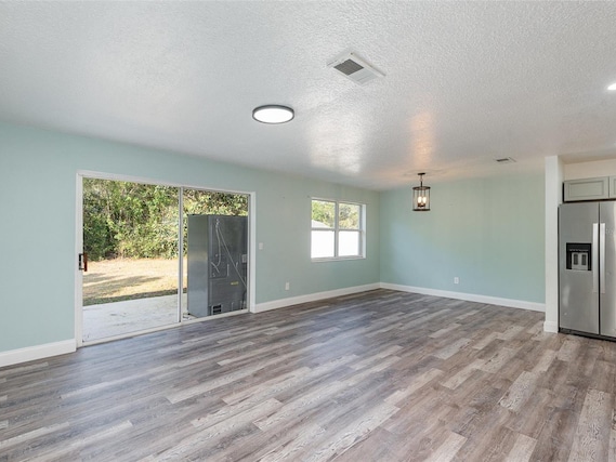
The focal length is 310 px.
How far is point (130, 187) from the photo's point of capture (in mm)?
4609

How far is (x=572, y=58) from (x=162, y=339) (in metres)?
4.62

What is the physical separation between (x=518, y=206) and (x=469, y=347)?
3430 mm

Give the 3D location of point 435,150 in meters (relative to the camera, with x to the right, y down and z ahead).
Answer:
(1.66, -1.05, 4.18)

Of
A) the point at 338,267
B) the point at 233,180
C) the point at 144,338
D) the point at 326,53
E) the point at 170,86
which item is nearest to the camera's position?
the point at 326,53

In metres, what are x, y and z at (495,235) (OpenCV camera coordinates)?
(3.59, 0.08, 6.21)

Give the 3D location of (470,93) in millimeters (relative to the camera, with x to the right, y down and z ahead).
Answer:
(1272, -1083, 2532)

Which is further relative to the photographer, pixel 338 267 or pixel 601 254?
pixel 338 267

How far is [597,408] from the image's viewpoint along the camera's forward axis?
8.20 ft

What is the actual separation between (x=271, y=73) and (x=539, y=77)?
74.4 inches

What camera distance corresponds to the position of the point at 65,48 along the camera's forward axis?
1819 millimetres

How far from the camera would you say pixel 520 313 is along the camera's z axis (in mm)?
5542

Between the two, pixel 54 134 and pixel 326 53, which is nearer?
pixel 326 53

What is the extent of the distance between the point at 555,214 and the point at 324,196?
3.77 m

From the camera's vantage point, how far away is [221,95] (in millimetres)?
2517

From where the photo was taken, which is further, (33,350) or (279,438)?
(33,350)

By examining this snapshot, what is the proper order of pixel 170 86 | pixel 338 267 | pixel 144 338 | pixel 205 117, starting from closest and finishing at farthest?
1. pixel 170 86
2. pixel 205 117
3. pixel 144 338
4. pixel 338 267

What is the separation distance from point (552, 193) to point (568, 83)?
2669 millimetres

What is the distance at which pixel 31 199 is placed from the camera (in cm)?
315

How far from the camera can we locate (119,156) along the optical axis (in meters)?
3.76

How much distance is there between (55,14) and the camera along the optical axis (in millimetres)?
1541

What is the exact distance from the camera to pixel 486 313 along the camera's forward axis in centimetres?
550

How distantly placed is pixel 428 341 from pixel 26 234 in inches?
185
